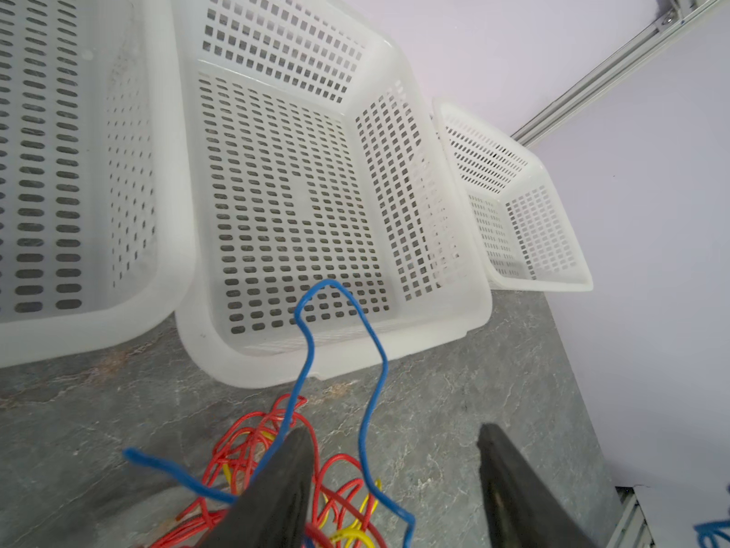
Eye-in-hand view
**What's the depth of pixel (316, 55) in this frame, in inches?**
~14.0 inches.

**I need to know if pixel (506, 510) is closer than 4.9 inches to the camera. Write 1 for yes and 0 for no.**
1

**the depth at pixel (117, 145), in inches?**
~8.5 inches.

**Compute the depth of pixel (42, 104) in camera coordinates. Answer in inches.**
~9.1 inches.

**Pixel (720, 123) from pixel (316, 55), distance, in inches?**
~25.9 inches.

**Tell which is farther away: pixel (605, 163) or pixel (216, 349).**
Pixel (605, 163).

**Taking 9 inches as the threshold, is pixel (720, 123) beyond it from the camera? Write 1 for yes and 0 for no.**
1

